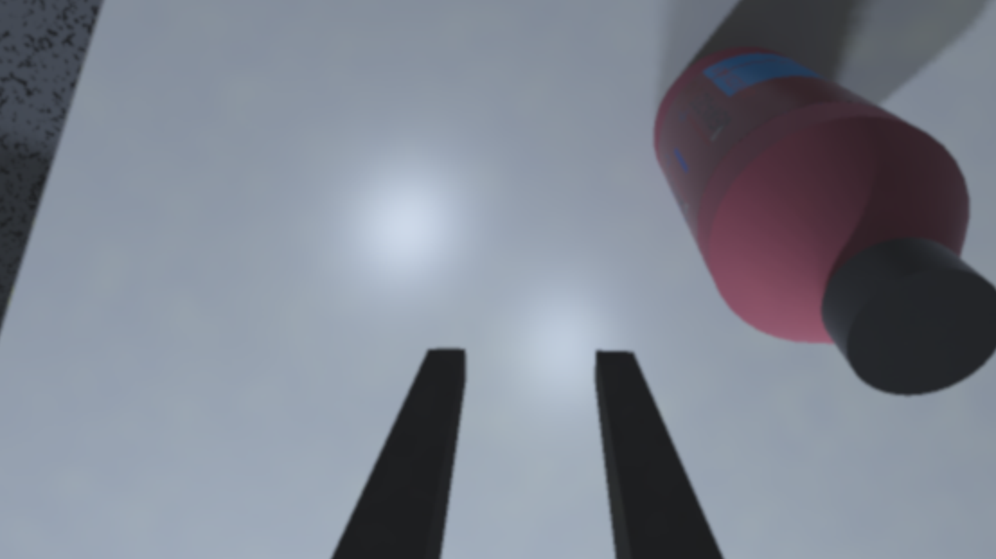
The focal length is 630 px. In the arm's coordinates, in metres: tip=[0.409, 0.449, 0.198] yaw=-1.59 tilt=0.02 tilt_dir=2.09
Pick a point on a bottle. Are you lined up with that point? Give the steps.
Bottle: at (827, 220)
Going straight down, the gripper lands at: (540, 124)
Offset right in the picture ≈ 0.065 m
Offset up in the picture ≈ 0.013 m (measured in the arm's xy plane; from this camera angle, the point appears below the landing spot)
Picture right, in the arm's axes = (cos(yaw), sin(yaw)) = (cos(-1.59), sin(-1.59)) = (-0.019, -1.000)
Picture up, in the arm's axes = (-sin(yaw), cos(yaw)) = (1.000, -0.019)
Move = offset right * picture right + offset up * picture up = 0.065 * (-0.019, -1.000) + 0.013 * (1.000, -0.019) = (0.012, -0.065) m
Target = tip + move = (0.409, 0.449) + (0.012, -0.065) = (0.421, 0.384) m
Length of the move = sqrt(0.012^2 + (-0.065)^2) = 0.066 m
Lined up (within 0.02 m)? 0.066 >= 0.02, so no
